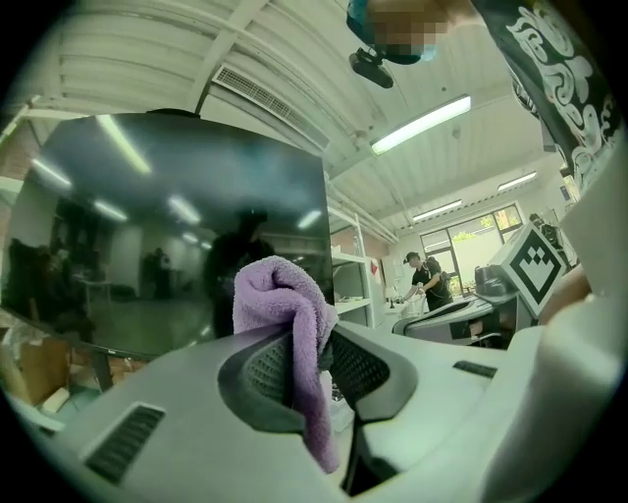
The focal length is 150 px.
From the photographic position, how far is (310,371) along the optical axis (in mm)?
85

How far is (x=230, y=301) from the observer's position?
12.92 inches

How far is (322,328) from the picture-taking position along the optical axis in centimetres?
9.7

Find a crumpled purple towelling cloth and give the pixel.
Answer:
[284, 301]
